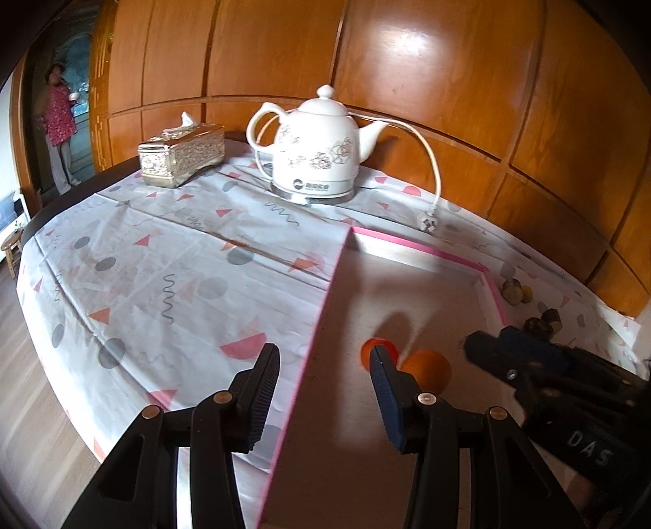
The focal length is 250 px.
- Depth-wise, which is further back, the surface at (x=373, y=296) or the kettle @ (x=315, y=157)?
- the kettle @ (x=315, y=157)
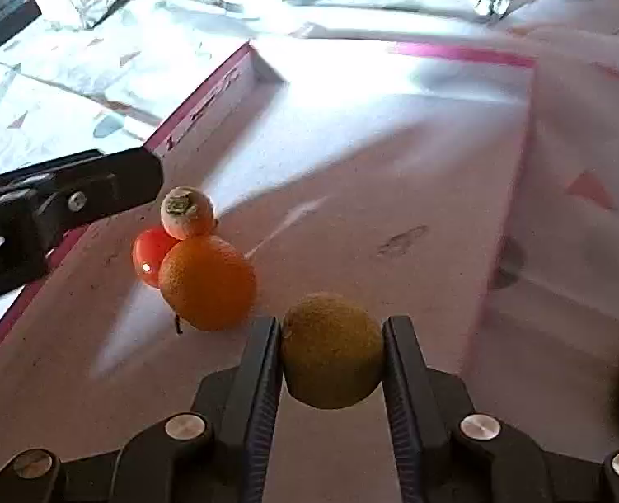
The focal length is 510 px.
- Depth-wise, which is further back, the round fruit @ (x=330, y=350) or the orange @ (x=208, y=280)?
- the orange
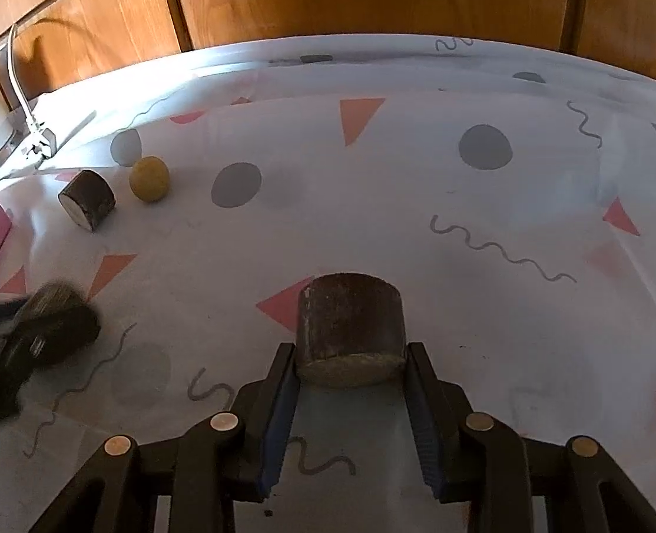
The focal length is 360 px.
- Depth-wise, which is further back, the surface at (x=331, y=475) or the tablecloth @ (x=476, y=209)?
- the tablecloth @ (x=476, y=209)
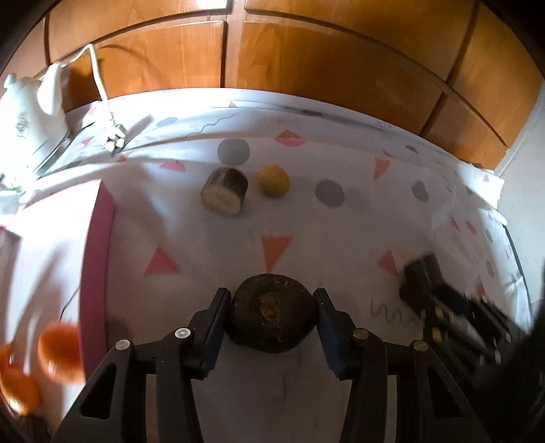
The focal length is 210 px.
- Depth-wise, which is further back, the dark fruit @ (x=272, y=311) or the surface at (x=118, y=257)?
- the surface at (x=118, y=257)
